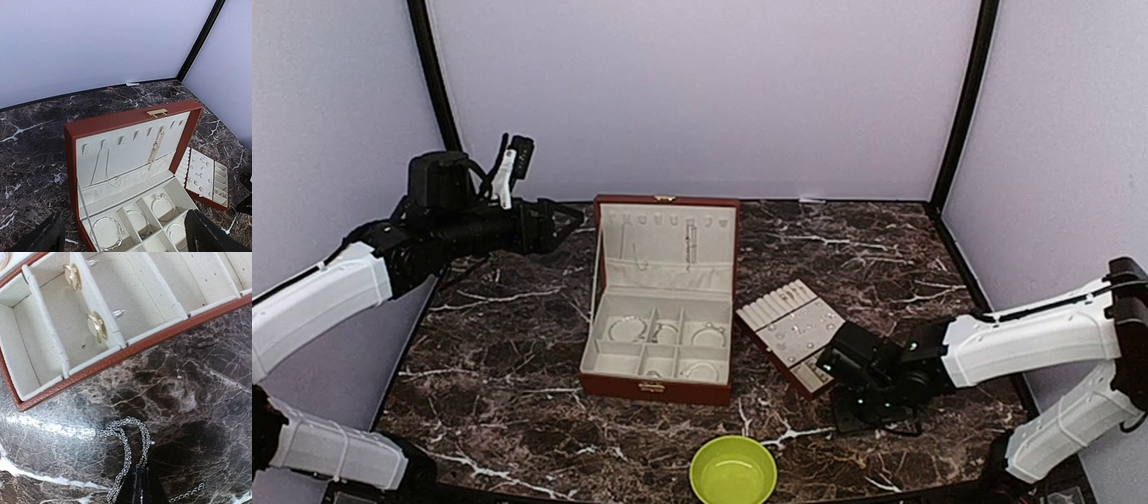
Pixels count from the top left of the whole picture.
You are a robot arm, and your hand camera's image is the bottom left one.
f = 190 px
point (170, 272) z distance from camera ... 8.0 cm
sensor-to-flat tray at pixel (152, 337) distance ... 6.4 cm
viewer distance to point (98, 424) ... 9.4 cm
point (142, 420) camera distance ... 9.1 cm
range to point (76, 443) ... 9.6 cm
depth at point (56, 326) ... 8.7 cm
